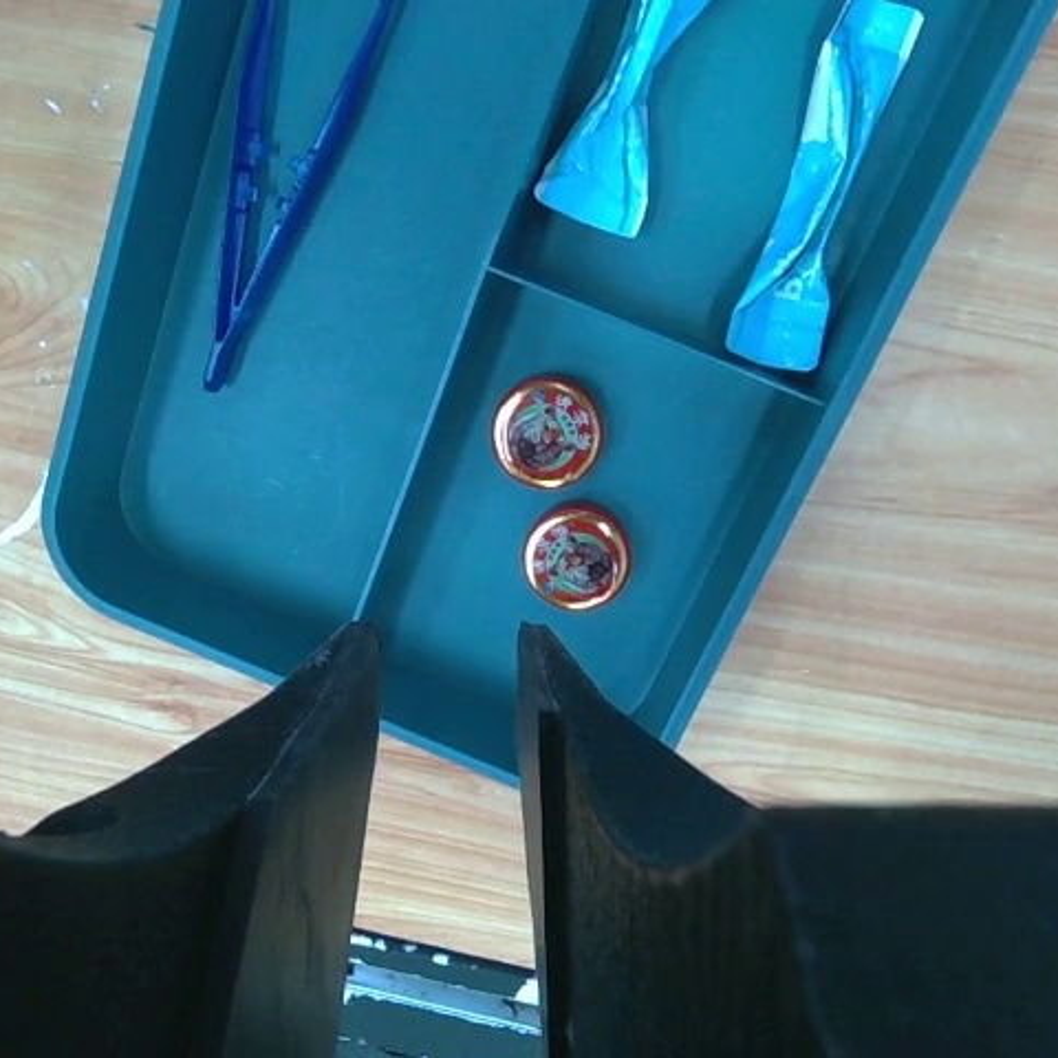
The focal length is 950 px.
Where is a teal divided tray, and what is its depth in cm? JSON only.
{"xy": [287, 505], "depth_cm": 24.0}
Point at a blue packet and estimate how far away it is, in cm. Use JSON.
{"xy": [781, 318], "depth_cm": 20.0}
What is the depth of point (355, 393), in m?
0.23
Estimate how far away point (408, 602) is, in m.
0.24
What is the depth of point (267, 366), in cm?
23.0
